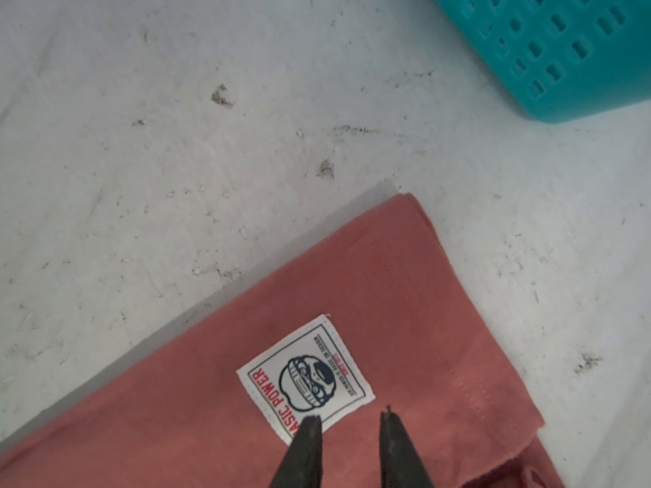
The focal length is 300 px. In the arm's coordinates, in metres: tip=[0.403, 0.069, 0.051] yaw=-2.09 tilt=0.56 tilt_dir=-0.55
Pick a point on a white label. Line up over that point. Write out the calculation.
White label: pixel (305, 379)
Spot straight below the gripper: (348, 395)
Offset right in the picture ≈ -0.019 m
Offset up in the picture ≈ 0.007 m
Picture right, in the arm's axes = (cos(yaw), sin(yaw)) = (cos(-2.09), sin(-2.09)) = (-0.496, -0.868)
Picture up, in the arm's axes = (-sin(yaw), cos(yaw)) = (0.868, -0.496)
Move = offset right × picture right + offset up × picture up = -0.019 × (-0.496, -0.868) + 0.007 × (0.868, -0.496) = (0.015, 0.013) m
Target = tip + move = (0.403, 0.069) + (0.015, 0.013) = (0.418, 0.082) m
Length of the move = √(0.015² + 0.013²) = 0.01985 m
Already lined up (within 0.02 m)? 0.01985 < 0.02, so yes
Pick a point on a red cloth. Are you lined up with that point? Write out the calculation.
Red cloth: pixel (162, 455)
Spot straight below the gripper: (348, 395)
Offset right in the picture ≈ -0.078 m
Offset up in the picture ≈ -0.023 m
Picture right, in the arm's axes = (cos(yaw), sin(yaw)) = (cos(-2.09), sin(-2.09)) = (-0.496, -0.868)
Picture up, in the arm's axes = (-sin(yaw), cos(yaw)) = (0.868, -0.496)
Move = offset right × picture right + offset up × picture up = -0.078 × (-0.496, -0.868) + (-0.023) × (0.868, -0.496) = (0.019, 0.079) m
Target = tip + move = (0.403, 0.069) + (0.019, 0.079) = (0.422, 0.148) m
Length of the move = √(0.019² + 0.079²) = 0.081 m
Lined up (within 0.02 m)? 0.081 ≥ 0.02, so no
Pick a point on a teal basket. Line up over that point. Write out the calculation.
Teal basket: pixel (581, 58)
Spot straight below the gripper: (348, 395)
Offset right in the picture ≈ 0.076 m
Offset up in the picture ≈ 0.116 m
Picture right, in the arm's axes = (cos(yaw), sin(yaw)) = (cos(-2.09), sin(-2.09)) = (-0.496, -0.868)
Picture up, in the arm's axes = (-sin(yaw), cos(yaw)) = (0.868, -0.496)
Move = offset right × picture right + offset up × picture up = 0.076 × (-0.496, -0.868) + 0.116 × (0.868, -0.496) = (0.063, -0.124) m
Target = tip + move = (0.403, 0.069) + (0.063, -0.124) = (0.466, -0.055) m
Length of the move = √(0.063² + (-0.124)²) = 0.139 m
Already lined up (within 0.02 m)? 0.139 ≥ 0.02, so no
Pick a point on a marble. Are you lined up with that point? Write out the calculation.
Marble: pixel (156, 141)
Spot straight below the gripper: (348, 395)
Offset right in the picture ≈ -0.087 m
Offset up in the picture ≈ 0.104 m
Picture right, in the arm's axes = (cos(yaw), sin(yaw)) = (cos(-2.09), sin(-2.09)) = (-0.496, -0.868)
Picture up, in the arm's axes = (-sin(yaw), cos(yaw)) = (0.868, -0.496)
Move = offset right × picture right + offset up × picture up = -0.087 × (-0.496, -0.868) + 0.104 × (0.868, -0.496) = (0.133, 0.024) m
Target = tip + move = (0.403, 0.069) + (0.133, 0.024) = (0.536, 0.093) m
Length of the move = √(0.133² + 0.024²) = 0.135 m
Lined up (within 0.02 m)? 0.135 ≥ 0.02, so no
